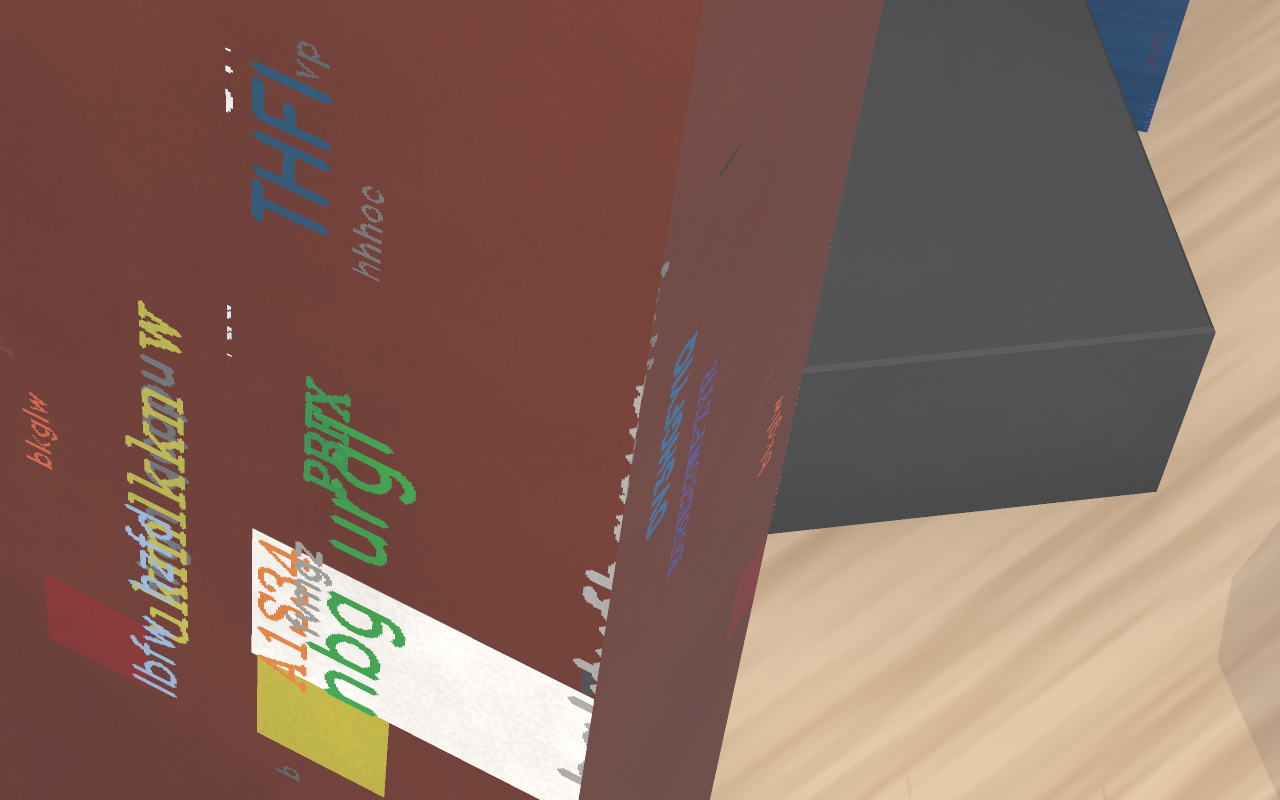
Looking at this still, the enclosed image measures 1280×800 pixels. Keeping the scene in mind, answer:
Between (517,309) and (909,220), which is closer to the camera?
(517,309)

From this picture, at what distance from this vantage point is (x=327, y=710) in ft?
1.433

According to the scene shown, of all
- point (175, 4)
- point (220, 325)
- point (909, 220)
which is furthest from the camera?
point (909, 220)

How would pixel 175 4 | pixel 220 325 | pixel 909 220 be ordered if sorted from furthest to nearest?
1. pixel 909 220
2. pixel 220 325
3. pixel 175 4

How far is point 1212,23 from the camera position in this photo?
0.684 meters

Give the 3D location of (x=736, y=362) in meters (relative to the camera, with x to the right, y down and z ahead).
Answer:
(0.012, -0.004, 0.393)

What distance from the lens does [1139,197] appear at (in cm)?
58.5

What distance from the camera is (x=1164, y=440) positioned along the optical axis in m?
0.592

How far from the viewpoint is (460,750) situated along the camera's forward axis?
42.7 centimetres

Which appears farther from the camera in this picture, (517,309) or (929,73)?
(929,73)

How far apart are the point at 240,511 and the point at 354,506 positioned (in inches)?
0.81

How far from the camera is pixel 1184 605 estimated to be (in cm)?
59.1

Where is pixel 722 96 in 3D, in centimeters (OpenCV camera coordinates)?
(0.8, -3.1, 33.0)

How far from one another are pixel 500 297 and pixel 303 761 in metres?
0.117

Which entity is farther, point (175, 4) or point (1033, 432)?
point (1033, 432)

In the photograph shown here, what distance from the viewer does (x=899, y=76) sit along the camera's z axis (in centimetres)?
59.8

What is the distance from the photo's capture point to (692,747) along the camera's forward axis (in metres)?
0.484

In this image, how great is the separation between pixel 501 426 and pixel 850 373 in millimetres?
192

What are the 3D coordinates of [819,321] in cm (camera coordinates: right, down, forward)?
(3.1, -1.3, 56.0)

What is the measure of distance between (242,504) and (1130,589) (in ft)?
0.752

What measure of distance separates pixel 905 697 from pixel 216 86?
9.98 inches

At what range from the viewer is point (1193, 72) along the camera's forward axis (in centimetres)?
67.5
